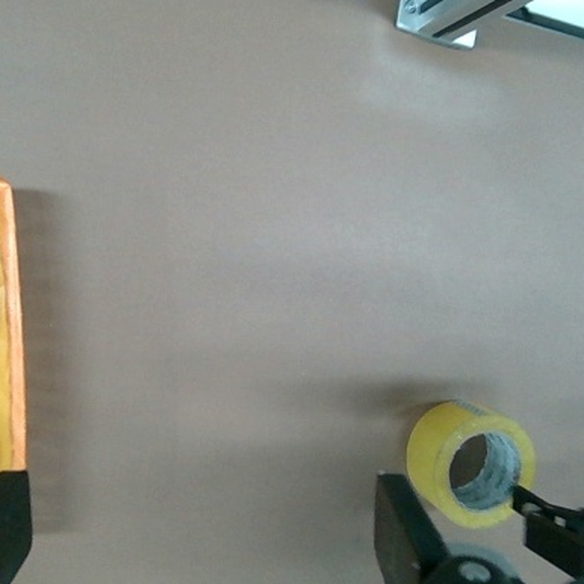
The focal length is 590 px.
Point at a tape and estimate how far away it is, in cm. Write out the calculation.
Pixel: (478, 503)
Edge pixels: (436, 507), (501, 416)
Size in pixels = √((501 - 436)² + (507 - 416)²) = 112 px
True size ≈ 10.0 cm
Distance = focal length × true size / size in pixels = 590 × 10.0 / 112 = 52.7 cm
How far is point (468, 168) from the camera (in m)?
0.559
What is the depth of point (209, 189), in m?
0.503
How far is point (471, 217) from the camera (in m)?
0.564
